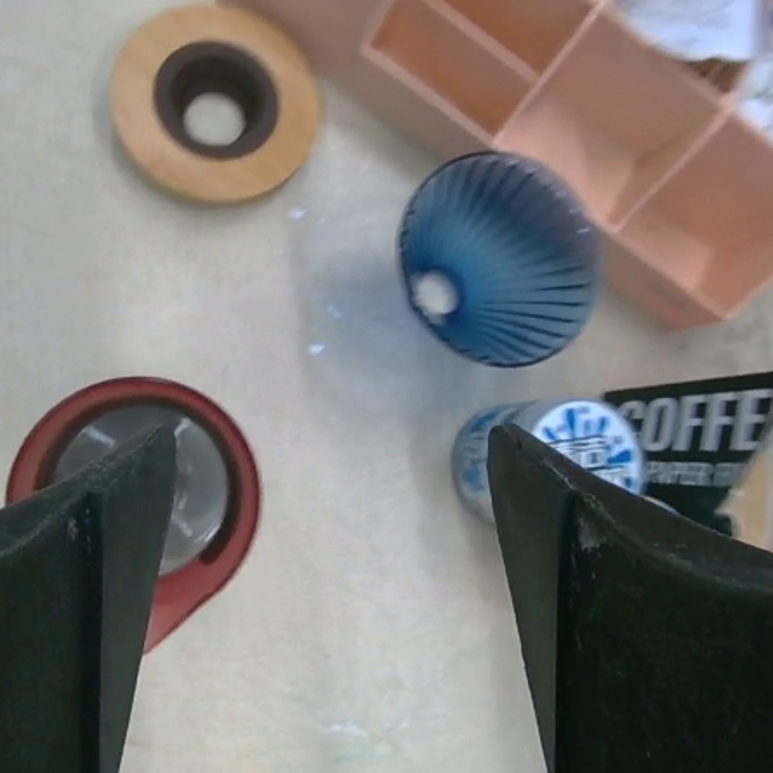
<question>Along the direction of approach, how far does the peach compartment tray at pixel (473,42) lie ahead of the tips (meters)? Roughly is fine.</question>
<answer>Roughly 0.25 meters ahead of the tips.</answer>
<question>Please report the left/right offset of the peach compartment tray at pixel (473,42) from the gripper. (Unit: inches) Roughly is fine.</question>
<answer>Roughly 3 inches right.</answer>
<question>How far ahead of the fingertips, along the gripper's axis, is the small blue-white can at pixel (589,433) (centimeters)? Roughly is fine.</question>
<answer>Something like 9 centimeters.</answer>
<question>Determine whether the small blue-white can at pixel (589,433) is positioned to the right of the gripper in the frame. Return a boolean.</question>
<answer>true</answer>
